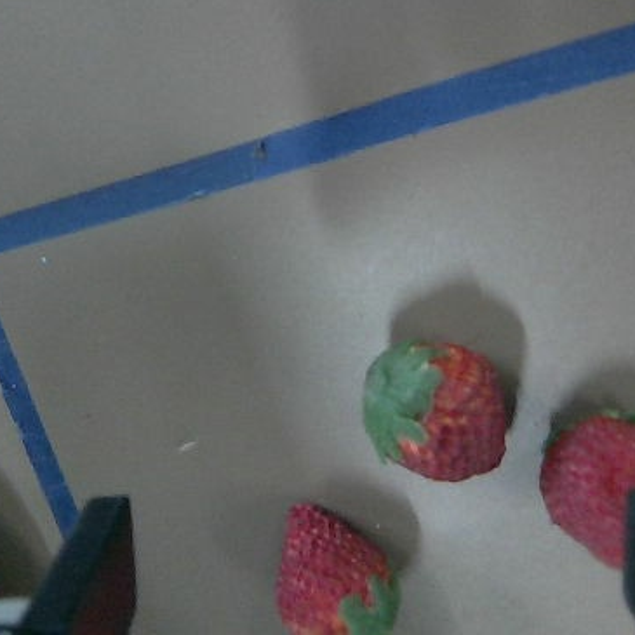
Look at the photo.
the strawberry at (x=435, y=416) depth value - 7.1 inches
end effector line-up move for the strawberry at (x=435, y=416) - Right 0.6 inches, up 0.5 inches
